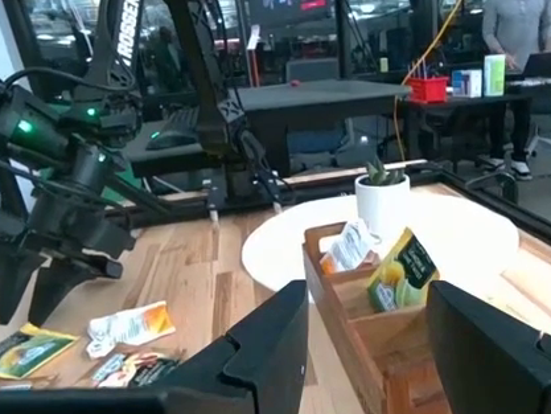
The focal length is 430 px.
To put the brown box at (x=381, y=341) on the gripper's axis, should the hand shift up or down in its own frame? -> Down.
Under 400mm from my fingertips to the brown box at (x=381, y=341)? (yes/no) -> Yes.
